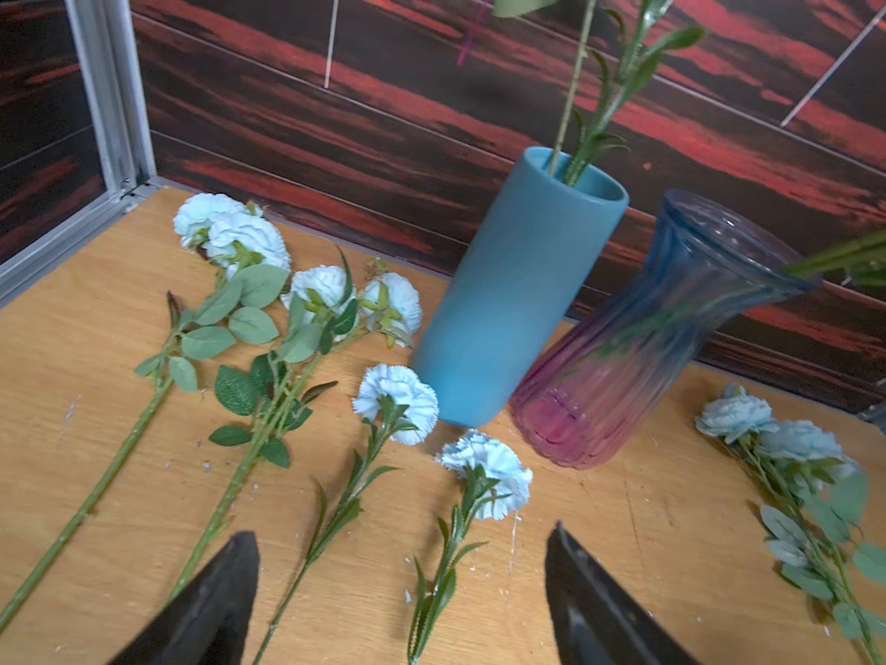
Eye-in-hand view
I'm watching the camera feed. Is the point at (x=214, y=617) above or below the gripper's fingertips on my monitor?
below

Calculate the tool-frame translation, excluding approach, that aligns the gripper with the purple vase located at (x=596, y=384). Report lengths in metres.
0.162 m right; 0.078 m down

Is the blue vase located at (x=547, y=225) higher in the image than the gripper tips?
yes

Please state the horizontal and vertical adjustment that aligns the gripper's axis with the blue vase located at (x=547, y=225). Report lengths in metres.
0.093 m right; 0.043 m up

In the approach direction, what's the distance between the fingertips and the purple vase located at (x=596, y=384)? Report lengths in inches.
7.4 in

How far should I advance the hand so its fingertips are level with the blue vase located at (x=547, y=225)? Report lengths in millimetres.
166 mm

